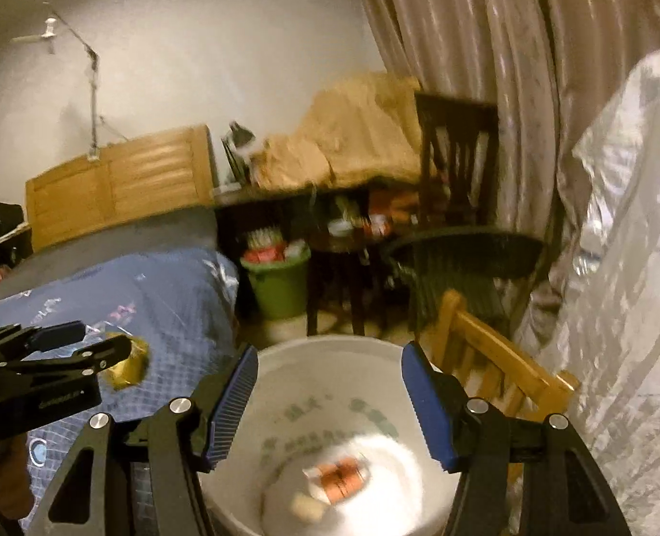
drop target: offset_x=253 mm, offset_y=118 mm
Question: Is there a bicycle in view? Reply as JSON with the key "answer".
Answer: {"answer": "no"}

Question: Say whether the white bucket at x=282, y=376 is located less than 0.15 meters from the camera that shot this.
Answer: no

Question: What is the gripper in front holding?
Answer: Nothing

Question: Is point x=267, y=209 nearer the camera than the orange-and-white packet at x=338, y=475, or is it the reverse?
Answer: the orange-and-white packet at x=338, y=475

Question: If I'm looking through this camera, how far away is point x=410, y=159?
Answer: 1.16 meters

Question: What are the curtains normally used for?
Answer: Covering a window

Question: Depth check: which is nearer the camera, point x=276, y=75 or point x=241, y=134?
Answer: point x=241, y=134

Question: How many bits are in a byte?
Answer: Eight

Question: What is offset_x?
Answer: 253 mm

